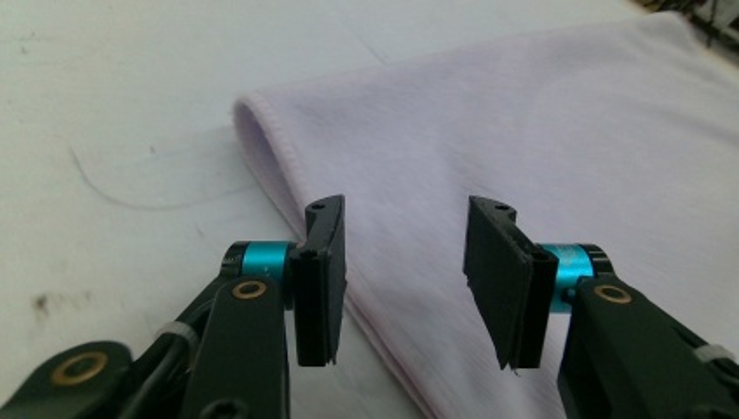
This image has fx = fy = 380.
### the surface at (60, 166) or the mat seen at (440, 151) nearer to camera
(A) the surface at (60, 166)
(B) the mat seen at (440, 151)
(A)

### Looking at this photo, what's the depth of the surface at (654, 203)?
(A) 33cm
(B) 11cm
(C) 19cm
(C)

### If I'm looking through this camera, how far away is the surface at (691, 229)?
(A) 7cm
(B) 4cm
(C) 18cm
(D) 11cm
(C)

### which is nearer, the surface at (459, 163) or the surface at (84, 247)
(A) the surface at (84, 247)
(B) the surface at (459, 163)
(A)

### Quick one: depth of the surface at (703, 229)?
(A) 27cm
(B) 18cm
(B)

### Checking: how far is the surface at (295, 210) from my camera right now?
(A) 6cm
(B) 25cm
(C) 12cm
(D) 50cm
(C)

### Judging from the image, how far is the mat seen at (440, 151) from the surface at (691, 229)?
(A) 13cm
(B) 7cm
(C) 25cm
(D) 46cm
(A)

